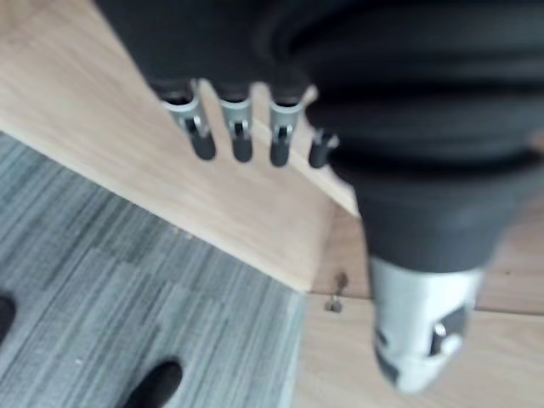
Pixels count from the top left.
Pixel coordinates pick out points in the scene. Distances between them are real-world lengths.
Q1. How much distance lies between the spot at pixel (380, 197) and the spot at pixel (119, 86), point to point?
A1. 63.7 centimetres

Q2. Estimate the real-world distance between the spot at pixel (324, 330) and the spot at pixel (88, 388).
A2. 49.8 centimetres

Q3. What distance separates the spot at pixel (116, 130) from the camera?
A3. 51.4 centimetres

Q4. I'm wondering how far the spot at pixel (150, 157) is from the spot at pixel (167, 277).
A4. 26.4 centimetres

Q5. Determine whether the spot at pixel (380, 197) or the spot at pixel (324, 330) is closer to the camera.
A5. the spot at pixel (380, 197)

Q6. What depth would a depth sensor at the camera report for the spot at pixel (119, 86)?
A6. 52.7 centimetres

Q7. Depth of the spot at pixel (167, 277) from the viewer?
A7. 57.8 centimetres

